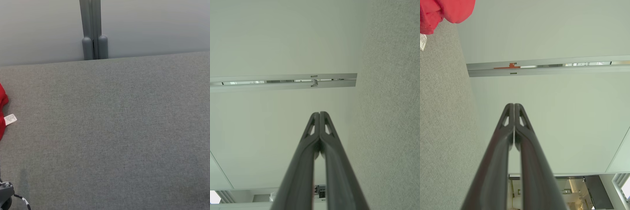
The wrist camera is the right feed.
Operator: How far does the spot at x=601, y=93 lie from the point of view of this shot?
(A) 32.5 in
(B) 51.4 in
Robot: (A) 32.5 in
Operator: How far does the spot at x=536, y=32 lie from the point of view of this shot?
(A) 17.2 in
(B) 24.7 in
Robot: (B) 24.7 in
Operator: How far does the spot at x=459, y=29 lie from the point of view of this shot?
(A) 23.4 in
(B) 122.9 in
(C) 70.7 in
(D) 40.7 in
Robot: (A) 23.4 in
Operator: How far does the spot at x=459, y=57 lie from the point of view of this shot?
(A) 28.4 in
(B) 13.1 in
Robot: (B) 13.1 in
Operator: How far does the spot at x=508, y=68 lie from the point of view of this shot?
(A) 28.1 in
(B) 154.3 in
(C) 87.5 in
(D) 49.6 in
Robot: (A) 28.1 in
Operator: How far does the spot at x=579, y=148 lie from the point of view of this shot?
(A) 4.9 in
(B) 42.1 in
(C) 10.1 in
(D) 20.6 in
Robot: (B) 42.1 in
